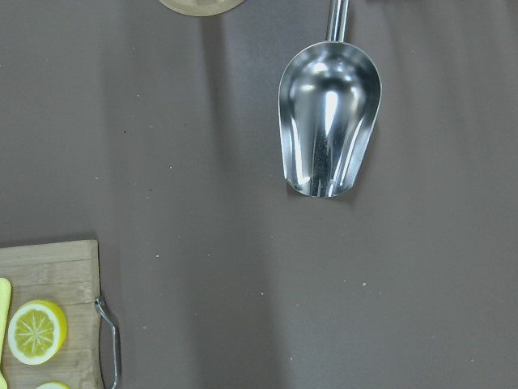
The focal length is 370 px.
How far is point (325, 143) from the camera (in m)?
0.366
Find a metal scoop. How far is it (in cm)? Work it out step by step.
Position in the image: (329, 89)
Edges: (279, 98), (380, 98)
Span in the image = 380 - 279 = 101 px
Real span ≈ 9.5 cm
Distance from the camera = focal length * real span / span in the image = 370 * 9.5 / 101 = 34.8 cm
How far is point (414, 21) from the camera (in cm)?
39.4
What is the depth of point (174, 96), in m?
0.415
